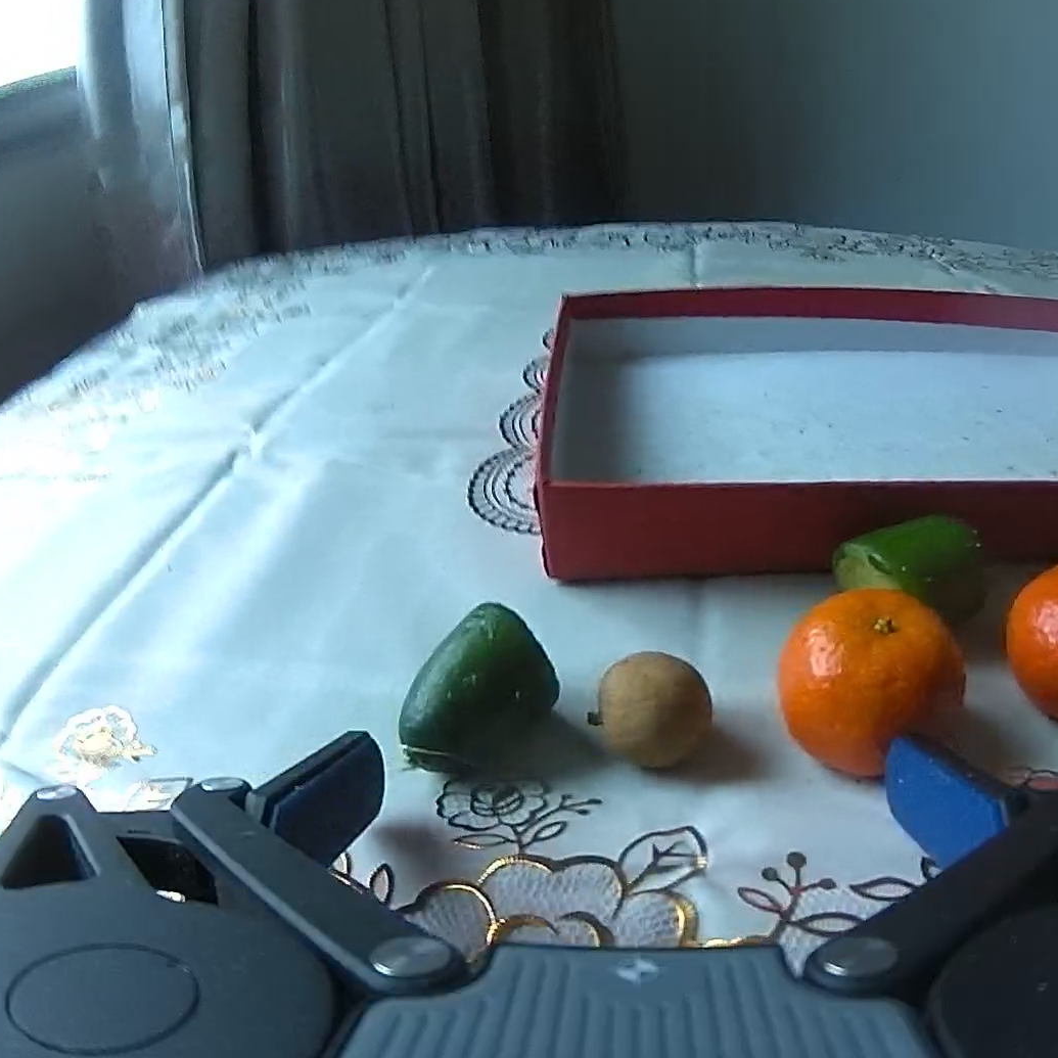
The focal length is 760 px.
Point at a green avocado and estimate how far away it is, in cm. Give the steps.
Location: (484, 687)
Opposite edges: (403, 747), (536, 641)
Size in pixels = sqrt((536 - 403)^2 + (747 - 641)^2) = 170 px
Physical size ≈ 3.8 cm
Depth = focal length * physical size / size in pixels = 760 * 3.8 / 170 = 17.0 cm
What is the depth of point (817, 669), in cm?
15.5
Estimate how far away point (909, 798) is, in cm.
12.6
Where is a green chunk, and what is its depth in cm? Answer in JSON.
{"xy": [926, 557], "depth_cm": 18.7}
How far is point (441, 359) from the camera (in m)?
0.380
